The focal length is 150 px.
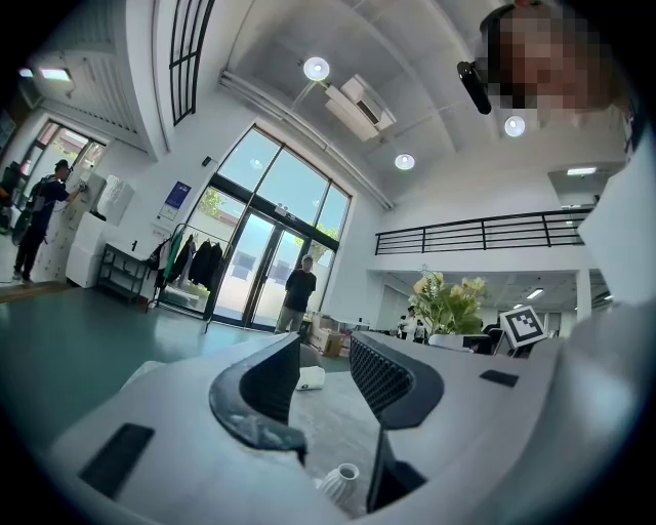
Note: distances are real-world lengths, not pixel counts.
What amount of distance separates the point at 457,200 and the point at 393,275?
10.788ft

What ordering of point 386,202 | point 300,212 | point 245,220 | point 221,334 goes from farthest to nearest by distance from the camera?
1. point 386,202
2. point 300,212
3. point 245,220
4. point 221,334

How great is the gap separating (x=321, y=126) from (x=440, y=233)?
445.0 centimetres

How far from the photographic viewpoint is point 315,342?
322.6cm

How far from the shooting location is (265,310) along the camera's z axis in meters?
3.241

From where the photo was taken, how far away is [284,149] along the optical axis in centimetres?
354.4

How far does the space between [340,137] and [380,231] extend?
3381 millimetres

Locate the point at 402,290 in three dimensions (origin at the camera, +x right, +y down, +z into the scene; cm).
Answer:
(323.0, 130.0, 620.5)

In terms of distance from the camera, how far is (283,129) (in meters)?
3.132

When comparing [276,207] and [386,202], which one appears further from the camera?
[386,202]

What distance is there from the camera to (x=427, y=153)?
3.899 m

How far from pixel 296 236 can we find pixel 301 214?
59.5 centimetres

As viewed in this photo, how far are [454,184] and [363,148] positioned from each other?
3.067 meters

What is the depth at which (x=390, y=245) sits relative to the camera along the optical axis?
477.7 cm

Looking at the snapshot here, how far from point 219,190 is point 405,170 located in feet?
18.722

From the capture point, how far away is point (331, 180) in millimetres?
4460

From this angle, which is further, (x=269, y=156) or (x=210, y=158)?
(x=269, y=156)

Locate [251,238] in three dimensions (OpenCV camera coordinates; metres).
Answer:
(-1.611, -0.473, 3.103)

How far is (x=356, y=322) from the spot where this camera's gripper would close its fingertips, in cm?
424.0

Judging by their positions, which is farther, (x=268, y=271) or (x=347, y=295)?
(x=347, y=295)

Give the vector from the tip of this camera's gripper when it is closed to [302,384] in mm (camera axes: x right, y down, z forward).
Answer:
(-111, 472, 442)

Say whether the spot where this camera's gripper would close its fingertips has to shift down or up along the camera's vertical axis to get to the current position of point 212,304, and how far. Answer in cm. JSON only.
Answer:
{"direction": "down", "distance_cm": 79.8}

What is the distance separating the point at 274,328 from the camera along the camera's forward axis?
3.300 metres

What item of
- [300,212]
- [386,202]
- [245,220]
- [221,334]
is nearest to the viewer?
[221,334]

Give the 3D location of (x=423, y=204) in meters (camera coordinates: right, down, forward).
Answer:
(3.011, -1.745, 4.215)

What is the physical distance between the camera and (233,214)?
2.852 metres

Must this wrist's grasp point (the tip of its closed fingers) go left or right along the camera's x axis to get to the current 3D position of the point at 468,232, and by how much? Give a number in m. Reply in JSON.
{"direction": "right", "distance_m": 3.482}
